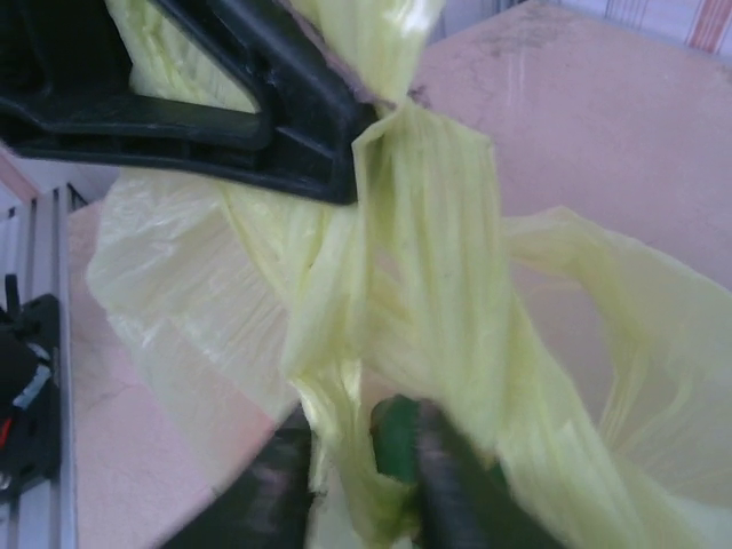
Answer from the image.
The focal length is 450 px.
depth to pixel (524, 129): 46.9 cm
depth reading for pixel (725, 177): 37.3 cm
pixel (68, 172) observed depth: 59.8 cm
pixel (41, 482) range from camera: 33.1 cm
